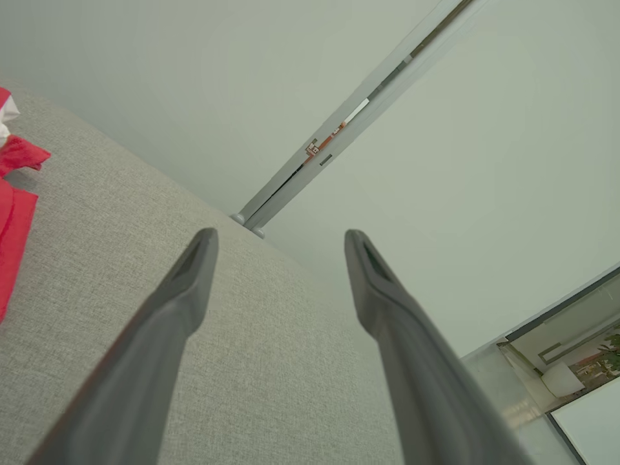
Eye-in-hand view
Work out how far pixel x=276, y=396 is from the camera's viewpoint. 0.285 metres
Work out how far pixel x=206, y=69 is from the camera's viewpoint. 0.584 metres
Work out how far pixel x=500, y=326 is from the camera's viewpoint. 1.189 metres
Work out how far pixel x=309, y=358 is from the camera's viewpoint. 0.360 metres
